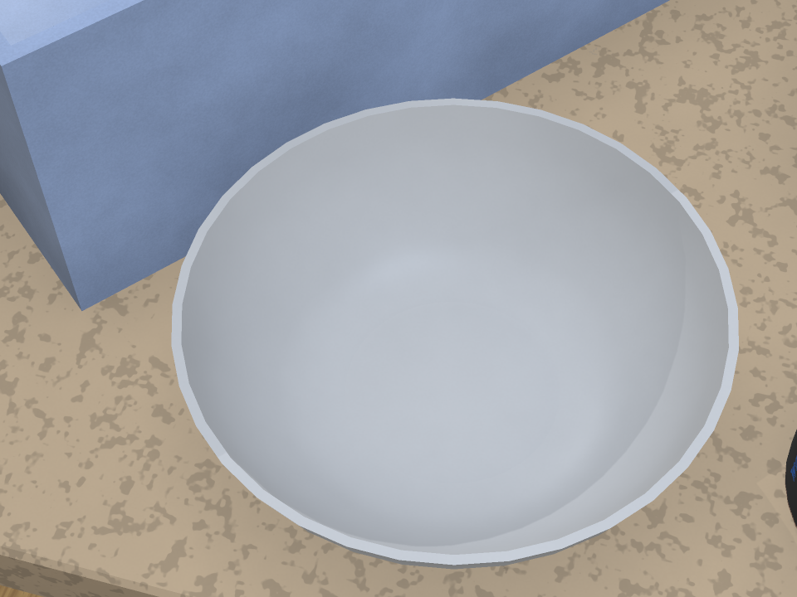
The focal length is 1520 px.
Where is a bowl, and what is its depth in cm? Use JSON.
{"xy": [455, 332], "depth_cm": 51.0}
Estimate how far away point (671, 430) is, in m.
0.457
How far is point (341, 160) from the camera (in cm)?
51.0
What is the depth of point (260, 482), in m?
0.437
